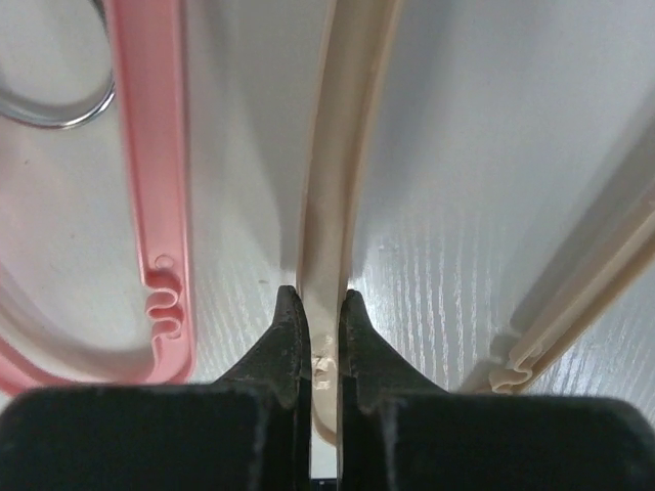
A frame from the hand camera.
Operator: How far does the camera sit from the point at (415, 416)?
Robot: 3.3 centimeters
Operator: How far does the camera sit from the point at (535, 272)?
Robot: 15.2 centimeters
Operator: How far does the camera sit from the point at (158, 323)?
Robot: 16.4 centimeters
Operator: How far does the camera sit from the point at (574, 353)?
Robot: 17.3 centimeters
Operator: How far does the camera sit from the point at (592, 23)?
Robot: 10.7 centimeters
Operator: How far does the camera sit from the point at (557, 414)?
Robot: 3.3 centimeters
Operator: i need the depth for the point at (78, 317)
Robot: 17.4 centimeters
